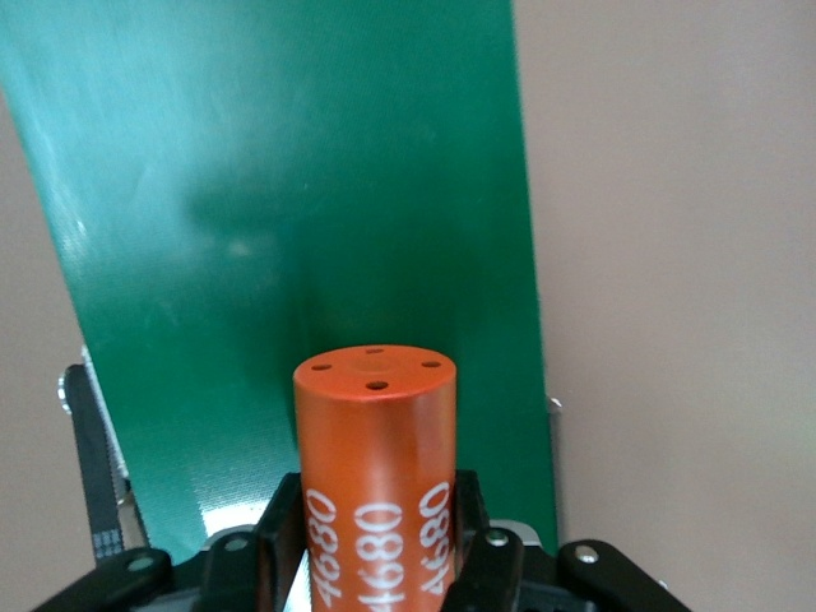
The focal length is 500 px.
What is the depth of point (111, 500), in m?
0.186
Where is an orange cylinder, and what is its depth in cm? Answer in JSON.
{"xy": [375, 407], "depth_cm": 11.6}
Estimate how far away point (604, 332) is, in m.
0.272
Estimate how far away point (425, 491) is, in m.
0.124
